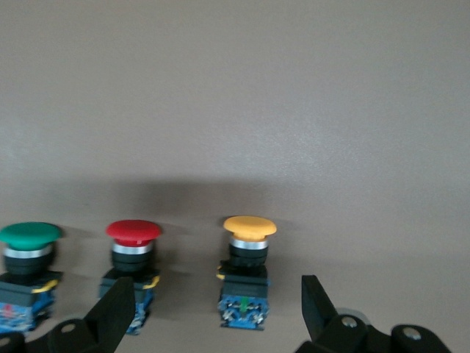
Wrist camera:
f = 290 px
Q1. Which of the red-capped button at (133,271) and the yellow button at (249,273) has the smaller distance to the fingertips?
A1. The yellow button.

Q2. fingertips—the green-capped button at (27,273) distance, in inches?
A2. 6.2 in.

